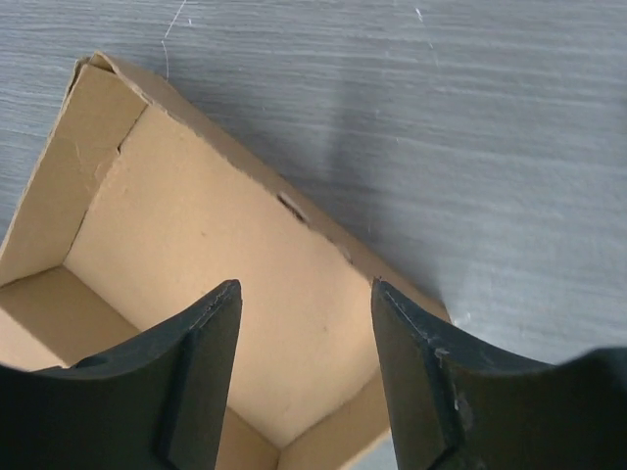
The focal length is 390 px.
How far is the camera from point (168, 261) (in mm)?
294

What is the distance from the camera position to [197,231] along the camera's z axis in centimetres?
28.3

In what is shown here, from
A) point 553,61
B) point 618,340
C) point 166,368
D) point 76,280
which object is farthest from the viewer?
point 76,280

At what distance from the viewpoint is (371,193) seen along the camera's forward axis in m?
0.25

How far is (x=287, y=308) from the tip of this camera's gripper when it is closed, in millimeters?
136

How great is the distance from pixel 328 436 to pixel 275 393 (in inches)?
2.09

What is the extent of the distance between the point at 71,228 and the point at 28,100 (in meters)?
0.10

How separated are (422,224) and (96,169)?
233 mm

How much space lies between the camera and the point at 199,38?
0.25 m

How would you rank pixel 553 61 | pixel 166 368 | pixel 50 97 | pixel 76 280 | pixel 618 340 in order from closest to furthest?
pixel 166 368 → pixel 553 61 → pixel 618 340 → pixel 50 97 → pixel 76 280

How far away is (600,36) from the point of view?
200 millimetres

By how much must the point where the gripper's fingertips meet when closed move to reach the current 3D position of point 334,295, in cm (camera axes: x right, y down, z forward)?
(2.1, 2.1, 12.1)

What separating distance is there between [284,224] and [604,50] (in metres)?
0.20

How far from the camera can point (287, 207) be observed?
20.9 centimetres

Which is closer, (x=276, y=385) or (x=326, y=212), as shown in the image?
(x=326, y=212)

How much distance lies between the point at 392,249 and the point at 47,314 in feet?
0.84

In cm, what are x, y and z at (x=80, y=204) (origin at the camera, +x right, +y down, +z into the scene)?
(-17.2, -2.7, 28.8)

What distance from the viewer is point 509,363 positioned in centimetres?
6.6

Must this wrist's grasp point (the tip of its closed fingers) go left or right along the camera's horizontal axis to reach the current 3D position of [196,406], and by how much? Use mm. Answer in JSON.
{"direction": "left", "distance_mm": 25}

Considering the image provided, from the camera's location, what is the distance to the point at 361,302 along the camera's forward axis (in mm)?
267

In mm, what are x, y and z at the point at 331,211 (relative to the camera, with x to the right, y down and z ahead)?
(16, -18, 257)

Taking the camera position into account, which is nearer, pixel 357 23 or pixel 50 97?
pixel 357 23

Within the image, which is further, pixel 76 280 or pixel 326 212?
pixel 76 280

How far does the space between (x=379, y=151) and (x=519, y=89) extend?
0.08 meters

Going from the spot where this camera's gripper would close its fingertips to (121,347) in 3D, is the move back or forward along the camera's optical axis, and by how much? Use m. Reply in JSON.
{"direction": "back", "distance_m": 0.065}

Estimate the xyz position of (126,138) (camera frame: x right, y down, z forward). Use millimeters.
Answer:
(-132, -74, 279)

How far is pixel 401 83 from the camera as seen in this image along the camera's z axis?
0.23 meters
